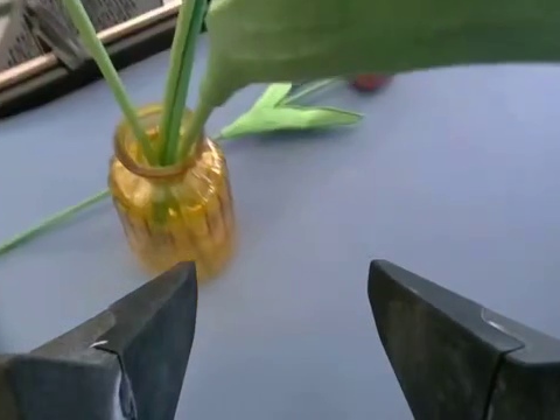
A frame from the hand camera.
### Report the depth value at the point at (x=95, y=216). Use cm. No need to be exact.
Roughly 24 centimeters.

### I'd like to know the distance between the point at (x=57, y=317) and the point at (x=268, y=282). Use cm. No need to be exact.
That's roughly 13 centimeters.

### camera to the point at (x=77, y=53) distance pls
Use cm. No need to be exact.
27 centimeters from the camera.

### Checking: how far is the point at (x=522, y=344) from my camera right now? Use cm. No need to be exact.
Its depth is about 6 centimeters.

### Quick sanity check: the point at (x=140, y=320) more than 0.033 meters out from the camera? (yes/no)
Yes

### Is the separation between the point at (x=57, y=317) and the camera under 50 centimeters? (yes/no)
Yes

